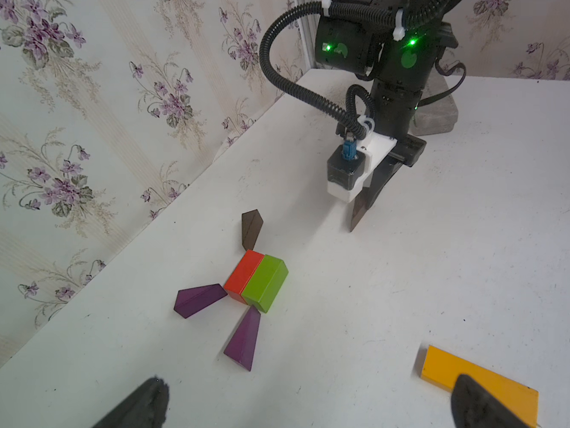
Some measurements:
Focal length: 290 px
how far left or right do the fingers have to go to be in line with the green block seen at column 264, row 285
Report lengths in centimetres.
=> left 5.6 centimetres
After a 30 centimetres push forward along its pointing axis, is the end effector still shy of the green block seen at column 264, row 285? Return a boolean.
=> false
